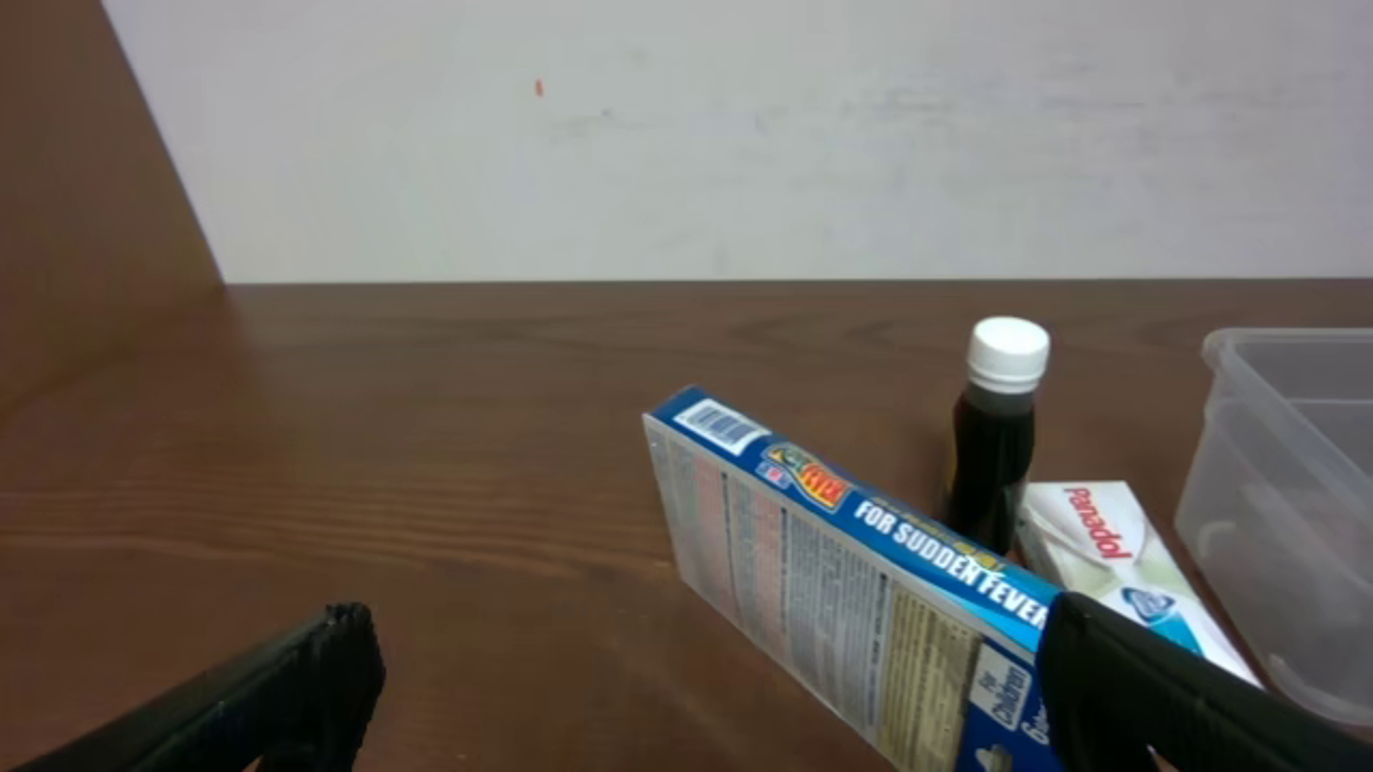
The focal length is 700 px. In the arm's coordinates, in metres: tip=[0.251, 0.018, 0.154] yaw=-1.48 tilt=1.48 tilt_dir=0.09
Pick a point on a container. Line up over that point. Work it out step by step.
Container: pixel (1275, 513)
Spot straight below the gripper: below the image
Error right in the image ≈ 0.213 m
Error up in the image ≈ 0.129 m
Image right, in the arm's axes = (cos(yaw), sin(yaw)) = (cos(-1.48), sin(-1.48)) = (0.091, -0.996)
Image up, in the arm's axes = (-sin(yaw), cos(yaw)) = (0.996, 0.091)
Move = error right × image right + error up × image up = 0.213 × (0.091, -0.996) + 0.129 × (0.996, 0.091) = (0.148, -0.200) m
Target = tip + move = (0.251, 0.018) + (0.148, -0.200) = (0.399, -0.182) m
Distance to move = √(0.148² + (-0.200)²) = 0.249 m
Lined up to begin with (within 0.02 m)? 0.249 ≥ 0.02, so no
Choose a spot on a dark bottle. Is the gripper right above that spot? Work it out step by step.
Dark bottle: pixel (1009, 350)
Spot straight below the gripper: below the image
Error right in the image ≈ 0.123 m
Error up in the image ≈ 0.176 m
Image right, in the arm's axes = (cos(yaw), sin(yaw)) = (cos(-1.48), sin(-1.48)) = (0.091, -0.996)
Image up, in the arm's axes = (-sin(yaw), cos(yaw)) = (0.996, 0.091)
Move = error right × image right + error up × image up = 0.123 × (0.091, -0.996) + 0.176 × (0.996, 0.091) = (0.186, -0.106) m
Target = tip + move = (0.251, 0.018) + (0.186, -0.106) = (0.437, -0.088) m
Distance to move = √(0.186² + (-0.106)²) = 0.214 m
Lined up (within 0.02 m)? 0.214 ≥ 0.02, so no
